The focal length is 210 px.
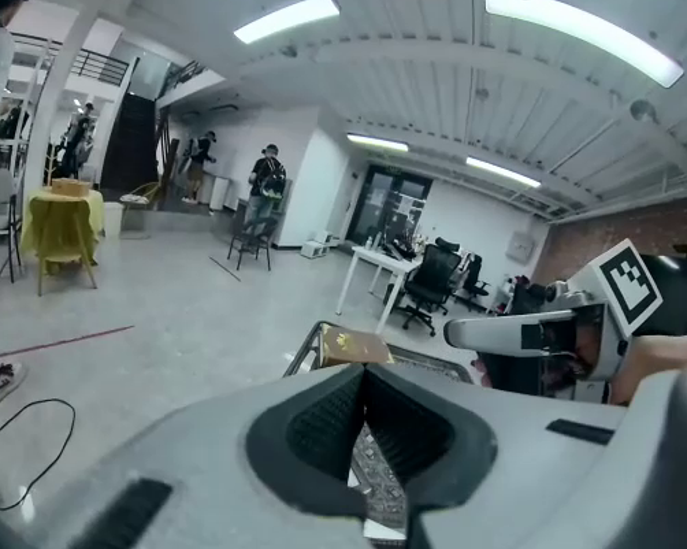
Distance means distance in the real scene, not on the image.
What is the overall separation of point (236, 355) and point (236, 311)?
20.45 inches

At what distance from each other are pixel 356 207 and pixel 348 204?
275 mm

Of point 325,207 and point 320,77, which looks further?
point 325,207

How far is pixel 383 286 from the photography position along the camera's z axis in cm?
366.1

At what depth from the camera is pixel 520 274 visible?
12.677 feet

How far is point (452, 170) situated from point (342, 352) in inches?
190.05

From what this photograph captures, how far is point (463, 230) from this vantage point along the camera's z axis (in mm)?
4325

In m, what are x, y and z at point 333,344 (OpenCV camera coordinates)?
(-0.031, 0.199, 0.577)

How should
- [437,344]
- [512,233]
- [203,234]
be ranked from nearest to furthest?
[437,344], [203,234], [512,233]

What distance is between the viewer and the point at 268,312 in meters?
1.846

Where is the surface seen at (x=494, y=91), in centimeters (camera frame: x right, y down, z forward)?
(155.4, -192.8, 136.7)

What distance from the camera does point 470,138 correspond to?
2.552m

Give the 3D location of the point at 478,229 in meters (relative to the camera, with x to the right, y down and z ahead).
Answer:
(3.139, -1.041, 4.181)

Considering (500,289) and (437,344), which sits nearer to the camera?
(437,344)

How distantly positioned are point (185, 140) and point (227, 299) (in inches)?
202.08

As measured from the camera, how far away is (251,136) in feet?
12.348

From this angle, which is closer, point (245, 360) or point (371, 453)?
point (371, 453)

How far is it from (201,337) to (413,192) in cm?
496.2

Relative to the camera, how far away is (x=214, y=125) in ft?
13.832

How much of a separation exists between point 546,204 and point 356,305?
182.45 inches

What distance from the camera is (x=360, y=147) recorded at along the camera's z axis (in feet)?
14.559

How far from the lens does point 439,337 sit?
7.980ft

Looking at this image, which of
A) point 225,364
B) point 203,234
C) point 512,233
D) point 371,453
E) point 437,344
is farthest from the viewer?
point 512,233
